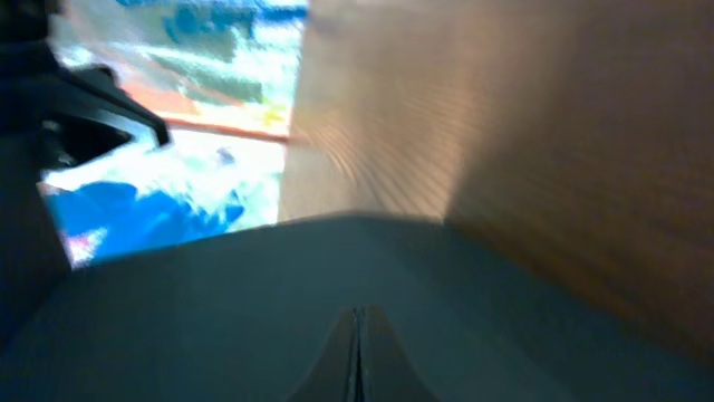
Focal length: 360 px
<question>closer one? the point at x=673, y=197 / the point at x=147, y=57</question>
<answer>point at x=673, y=197</answer>
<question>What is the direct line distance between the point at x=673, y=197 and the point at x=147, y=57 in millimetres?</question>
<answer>961</answer>
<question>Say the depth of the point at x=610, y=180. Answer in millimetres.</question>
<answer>172</answer>
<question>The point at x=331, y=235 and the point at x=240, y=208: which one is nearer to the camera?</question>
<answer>point at x=331, y=235</answer>
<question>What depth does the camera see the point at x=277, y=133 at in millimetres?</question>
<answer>965</answer>
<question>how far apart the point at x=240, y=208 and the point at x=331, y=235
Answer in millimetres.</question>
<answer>810</answer>
